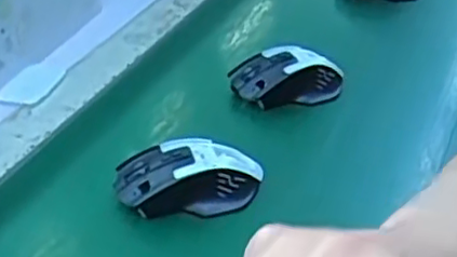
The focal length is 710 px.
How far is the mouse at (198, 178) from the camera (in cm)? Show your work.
Endpoints: (114, 179), (264, 177)
True size ≈ 11.6 cm
Apparent size = √((264 - 114)² + (179 - 177)²) = 150 px
Depth = focal length × true size / apparent size = 710 × 11.6 / 150 = 54.9 cm
